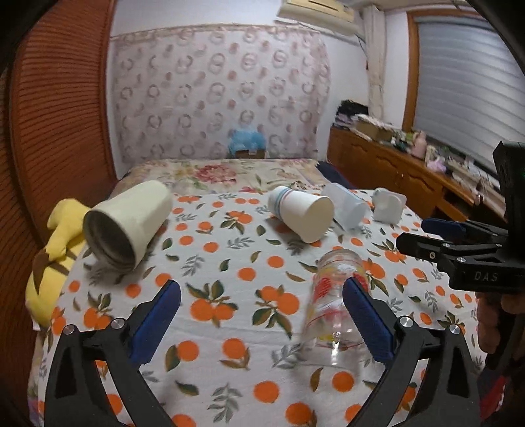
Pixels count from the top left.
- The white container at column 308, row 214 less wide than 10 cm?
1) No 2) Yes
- 2
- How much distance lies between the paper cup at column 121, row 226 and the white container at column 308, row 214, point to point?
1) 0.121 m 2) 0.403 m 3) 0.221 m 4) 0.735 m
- 3
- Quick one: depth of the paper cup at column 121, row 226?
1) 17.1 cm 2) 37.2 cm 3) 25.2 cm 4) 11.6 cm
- 1
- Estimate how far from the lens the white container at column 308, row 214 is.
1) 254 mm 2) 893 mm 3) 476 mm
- 1
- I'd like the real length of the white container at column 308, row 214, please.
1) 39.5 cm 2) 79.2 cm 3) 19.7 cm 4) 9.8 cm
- 4
